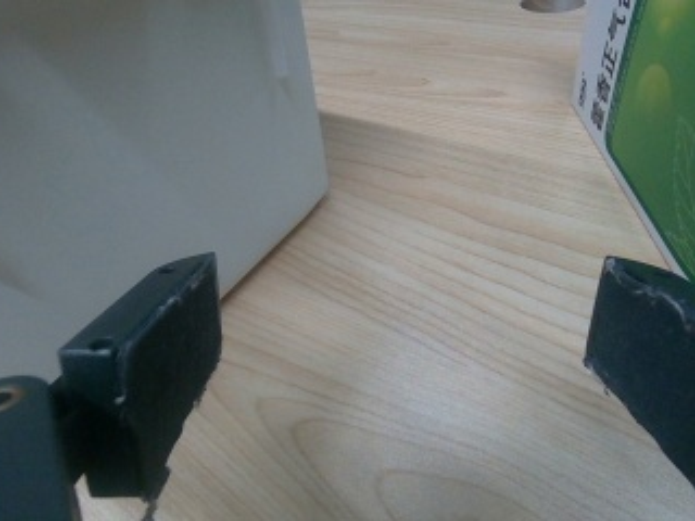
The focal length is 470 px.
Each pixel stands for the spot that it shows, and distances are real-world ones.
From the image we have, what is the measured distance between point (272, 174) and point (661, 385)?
0.464 feet

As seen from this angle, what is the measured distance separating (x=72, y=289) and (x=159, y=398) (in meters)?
0.07

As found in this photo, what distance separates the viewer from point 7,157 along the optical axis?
0.10 meters

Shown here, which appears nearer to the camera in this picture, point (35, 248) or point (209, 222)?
point (35, 248)

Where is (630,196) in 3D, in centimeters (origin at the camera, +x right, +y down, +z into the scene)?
(11.7, -2.6, 19.2)

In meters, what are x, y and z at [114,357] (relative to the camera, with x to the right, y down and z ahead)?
(-0.030, 0.013, 0.061)

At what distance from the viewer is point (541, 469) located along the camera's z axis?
12.4 cm

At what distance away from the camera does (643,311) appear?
0.08 m

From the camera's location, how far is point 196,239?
0.516 ft

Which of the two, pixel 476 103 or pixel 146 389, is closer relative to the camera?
pixel 146 389

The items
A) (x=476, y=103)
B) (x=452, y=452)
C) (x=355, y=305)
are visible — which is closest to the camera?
(x=452, y=452)

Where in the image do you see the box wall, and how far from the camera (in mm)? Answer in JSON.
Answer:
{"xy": [94, 131], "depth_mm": 116}

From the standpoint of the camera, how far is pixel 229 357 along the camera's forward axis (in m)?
0.17

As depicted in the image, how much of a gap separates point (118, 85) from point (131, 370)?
0.08 metres

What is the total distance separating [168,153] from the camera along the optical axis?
5.39 inches

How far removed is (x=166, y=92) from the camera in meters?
0.13

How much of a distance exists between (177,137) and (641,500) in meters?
0.16

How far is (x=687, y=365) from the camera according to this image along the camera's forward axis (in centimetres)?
6.9
